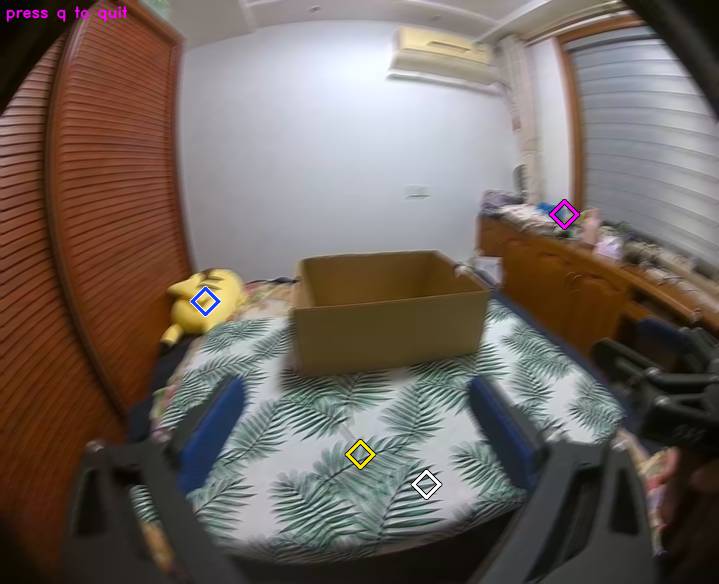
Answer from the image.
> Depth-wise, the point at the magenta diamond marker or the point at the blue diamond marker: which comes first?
The point at the blue diamond marker
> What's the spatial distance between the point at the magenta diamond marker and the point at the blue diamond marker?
2.31 m
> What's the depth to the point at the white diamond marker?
0.24 m
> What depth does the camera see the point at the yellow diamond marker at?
0.29 m
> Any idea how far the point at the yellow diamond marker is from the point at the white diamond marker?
0.09 m
